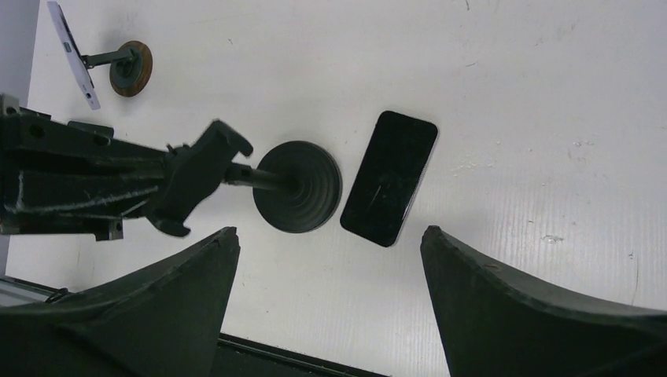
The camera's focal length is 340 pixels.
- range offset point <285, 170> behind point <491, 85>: 0.07 m.
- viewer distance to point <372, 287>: 0.38 m.
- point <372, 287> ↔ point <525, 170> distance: 0.20 m.
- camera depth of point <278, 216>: 0.42 m.
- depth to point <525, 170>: 0.33 m.
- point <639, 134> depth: 0.30 m.
